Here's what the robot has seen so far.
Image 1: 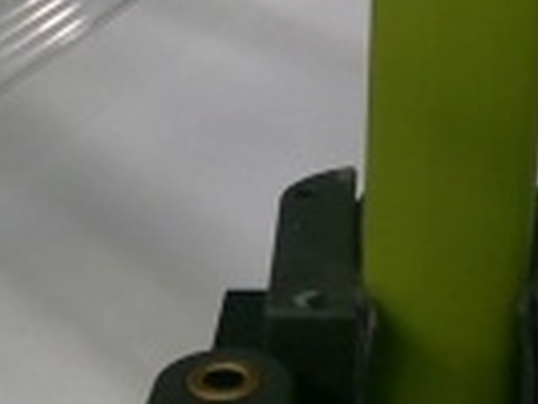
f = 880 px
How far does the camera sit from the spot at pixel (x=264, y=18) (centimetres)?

31.5

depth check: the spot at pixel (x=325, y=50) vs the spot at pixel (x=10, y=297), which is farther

spot at pixel (x=325, y=50)

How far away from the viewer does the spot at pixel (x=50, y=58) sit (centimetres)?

32.6

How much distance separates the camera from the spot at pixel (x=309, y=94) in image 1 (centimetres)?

28.0

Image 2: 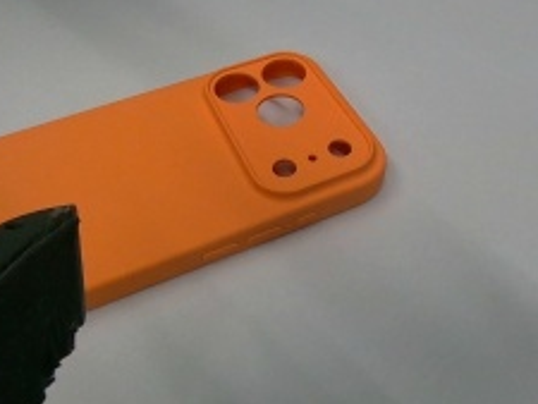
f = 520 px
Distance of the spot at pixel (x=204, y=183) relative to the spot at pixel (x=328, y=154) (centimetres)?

4.1

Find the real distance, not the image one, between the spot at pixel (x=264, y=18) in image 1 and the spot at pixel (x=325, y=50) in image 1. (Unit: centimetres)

3.2

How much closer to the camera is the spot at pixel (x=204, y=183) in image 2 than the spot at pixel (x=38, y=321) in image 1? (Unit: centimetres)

7.4

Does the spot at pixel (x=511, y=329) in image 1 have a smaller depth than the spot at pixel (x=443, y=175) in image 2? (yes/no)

Yes.

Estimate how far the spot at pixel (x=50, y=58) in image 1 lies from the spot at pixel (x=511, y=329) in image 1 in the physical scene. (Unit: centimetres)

27.5

